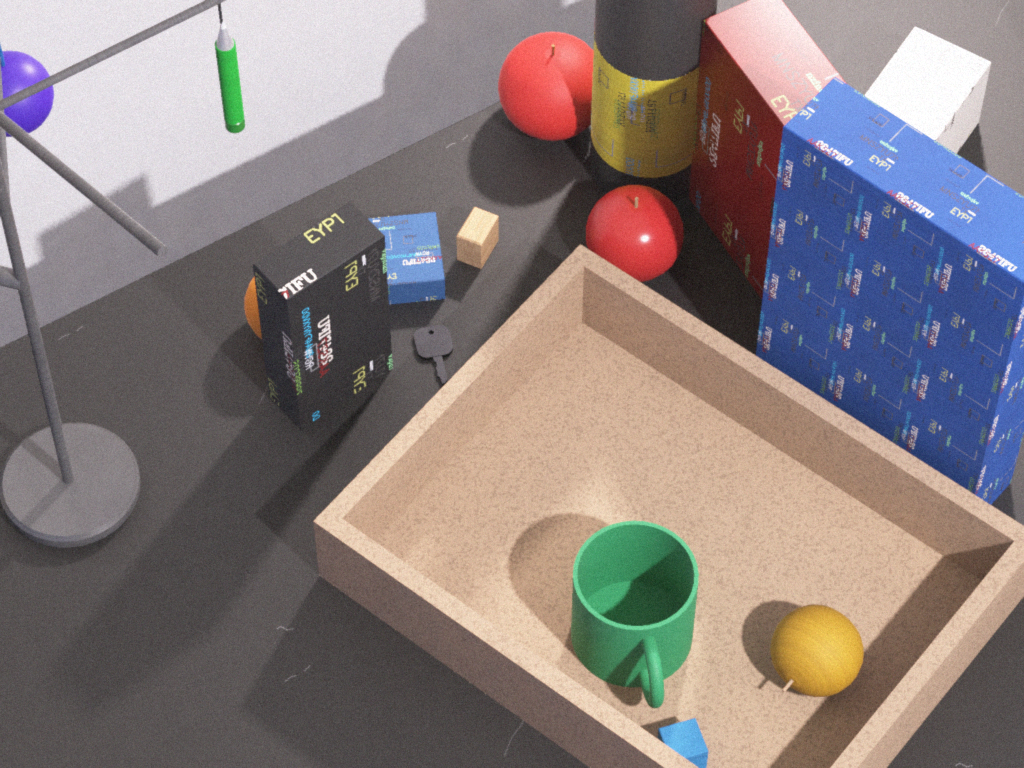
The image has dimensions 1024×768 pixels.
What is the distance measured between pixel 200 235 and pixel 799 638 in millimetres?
775

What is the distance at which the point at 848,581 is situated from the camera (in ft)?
6.99

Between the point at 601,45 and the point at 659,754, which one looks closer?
the point at 659,754

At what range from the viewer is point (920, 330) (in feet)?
6.62

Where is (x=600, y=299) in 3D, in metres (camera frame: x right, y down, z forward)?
(0.065, -0.062, 2.212)

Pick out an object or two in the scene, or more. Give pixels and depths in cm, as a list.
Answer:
- mug (634, 605): 211.6 cm
- box (899, 287): 200.2 cm

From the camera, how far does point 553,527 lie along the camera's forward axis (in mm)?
2156

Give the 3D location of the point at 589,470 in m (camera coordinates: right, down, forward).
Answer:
(0.056, 0.063, 2.182)

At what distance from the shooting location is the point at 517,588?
2129 millimetres

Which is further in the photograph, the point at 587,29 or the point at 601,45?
the point at 587,29

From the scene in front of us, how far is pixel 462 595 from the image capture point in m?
2.12

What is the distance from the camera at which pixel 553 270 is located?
2.28 meters

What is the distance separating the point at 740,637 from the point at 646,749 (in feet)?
0.52

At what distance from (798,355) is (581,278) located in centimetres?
17.2

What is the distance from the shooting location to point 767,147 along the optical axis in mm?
2134

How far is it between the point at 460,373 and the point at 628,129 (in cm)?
23.9

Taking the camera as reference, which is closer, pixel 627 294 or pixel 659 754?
pixel 659 754

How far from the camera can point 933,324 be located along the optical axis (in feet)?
6.57
